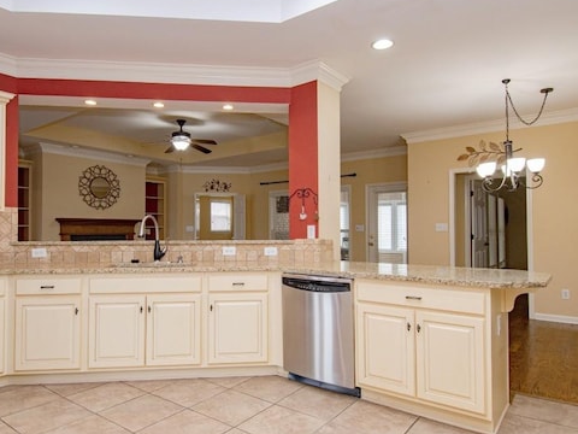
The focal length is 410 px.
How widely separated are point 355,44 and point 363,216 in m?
4.67

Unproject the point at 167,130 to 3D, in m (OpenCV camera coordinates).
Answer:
(-1.92, -1.36, 6.43)

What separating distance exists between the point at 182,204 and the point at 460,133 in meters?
5.58

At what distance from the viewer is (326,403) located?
2734mm

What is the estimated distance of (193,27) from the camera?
296 centimetres

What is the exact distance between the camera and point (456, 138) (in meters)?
5.98

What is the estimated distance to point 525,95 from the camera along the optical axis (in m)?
4.62

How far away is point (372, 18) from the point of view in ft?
9.57

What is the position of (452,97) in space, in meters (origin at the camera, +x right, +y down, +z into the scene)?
(1.78, -1.31, 4.68)

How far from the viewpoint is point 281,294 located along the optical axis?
3.16 m

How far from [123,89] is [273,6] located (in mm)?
1553

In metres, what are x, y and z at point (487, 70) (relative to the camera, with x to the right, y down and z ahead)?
(1.81, -1.34, 3.95)

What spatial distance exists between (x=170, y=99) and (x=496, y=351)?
10.3 feet

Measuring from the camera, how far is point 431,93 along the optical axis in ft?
14.9

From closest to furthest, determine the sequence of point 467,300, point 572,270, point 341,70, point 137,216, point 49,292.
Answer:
point 467,300 < point 49,292 < point 341,70 < point 572,270 < point 137,216

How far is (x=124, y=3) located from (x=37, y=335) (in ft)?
7.97

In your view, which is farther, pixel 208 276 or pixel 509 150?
pixel 509 150

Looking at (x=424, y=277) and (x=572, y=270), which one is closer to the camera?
(x=424, y=277)

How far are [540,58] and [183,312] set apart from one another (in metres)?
3.65

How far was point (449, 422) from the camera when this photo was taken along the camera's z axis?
8.16 ft

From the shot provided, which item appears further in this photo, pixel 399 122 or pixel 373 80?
pixel 399 122

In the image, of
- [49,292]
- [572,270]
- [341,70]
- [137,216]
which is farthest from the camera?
[137,216]

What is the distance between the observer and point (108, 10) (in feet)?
9.02
